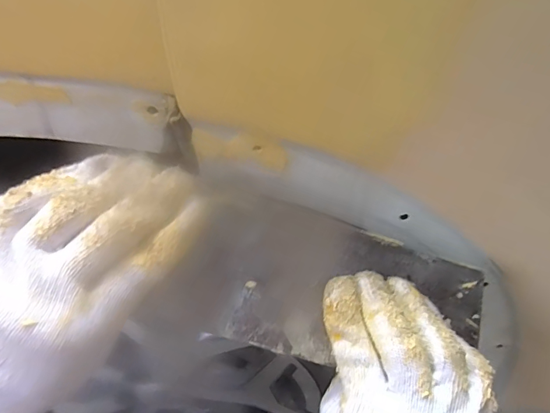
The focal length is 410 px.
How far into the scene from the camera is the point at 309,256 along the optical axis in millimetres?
261

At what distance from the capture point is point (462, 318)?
0.275 metres

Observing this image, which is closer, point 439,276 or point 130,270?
point 130,270

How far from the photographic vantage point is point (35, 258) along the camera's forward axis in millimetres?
204

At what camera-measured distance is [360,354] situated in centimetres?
22.9

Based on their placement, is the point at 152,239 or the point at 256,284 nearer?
the point at 152,239

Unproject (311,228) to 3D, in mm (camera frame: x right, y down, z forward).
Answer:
(24, 14, 268)

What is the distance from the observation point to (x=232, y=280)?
0.249 meters

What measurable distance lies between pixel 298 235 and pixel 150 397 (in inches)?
18.94

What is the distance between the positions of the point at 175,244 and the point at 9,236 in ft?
0.258

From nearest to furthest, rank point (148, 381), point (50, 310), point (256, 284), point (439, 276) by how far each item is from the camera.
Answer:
point (50, 310) < point (256, 284) < point (439, 276) < point (148, 381)

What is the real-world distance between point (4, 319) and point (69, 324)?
0.090 ft

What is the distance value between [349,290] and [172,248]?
0.345ft

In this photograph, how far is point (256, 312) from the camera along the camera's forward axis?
0.247 meters

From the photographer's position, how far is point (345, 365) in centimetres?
23.1

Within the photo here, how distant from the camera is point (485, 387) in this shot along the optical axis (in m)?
0.226

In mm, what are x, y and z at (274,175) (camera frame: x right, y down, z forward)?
(0, -22, 293)

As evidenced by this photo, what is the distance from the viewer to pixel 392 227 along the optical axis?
319 millimetres

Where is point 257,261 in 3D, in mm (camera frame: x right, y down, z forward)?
(-10, 33, 254)

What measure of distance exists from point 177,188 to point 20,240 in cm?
8.1

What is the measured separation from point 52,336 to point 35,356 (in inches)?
0.49

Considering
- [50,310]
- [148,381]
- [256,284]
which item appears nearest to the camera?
[50,310]

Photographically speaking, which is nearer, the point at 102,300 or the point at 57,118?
the point at 102,300
